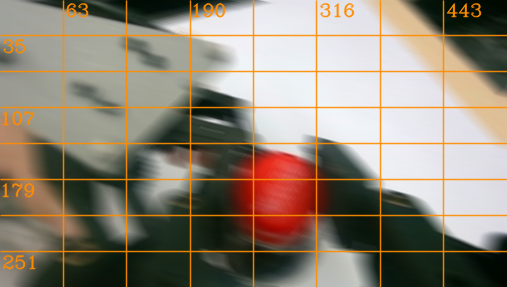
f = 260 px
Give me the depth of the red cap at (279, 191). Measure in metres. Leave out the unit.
0.101

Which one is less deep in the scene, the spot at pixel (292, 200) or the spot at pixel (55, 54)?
spot at pixel (55, 54)

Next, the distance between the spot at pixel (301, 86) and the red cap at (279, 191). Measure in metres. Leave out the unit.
0.299

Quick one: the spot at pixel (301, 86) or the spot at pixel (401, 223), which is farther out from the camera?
spot at pixel (301, 86)

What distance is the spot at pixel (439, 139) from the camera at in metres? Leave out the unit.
0.342

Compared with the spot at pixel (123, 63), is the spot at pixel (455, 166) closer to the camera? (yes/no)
No.

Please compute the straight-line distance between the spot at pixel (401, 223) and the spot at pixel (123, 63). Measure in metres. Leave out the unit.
0.090

